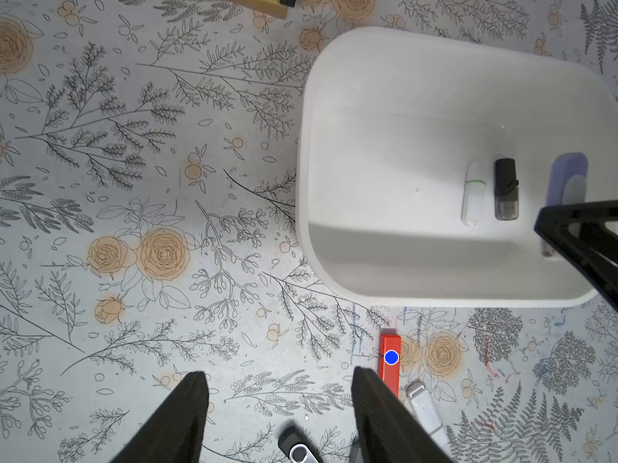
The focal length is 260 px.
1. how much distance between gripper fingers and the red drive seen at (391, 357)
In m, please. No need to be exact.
0.18 metres
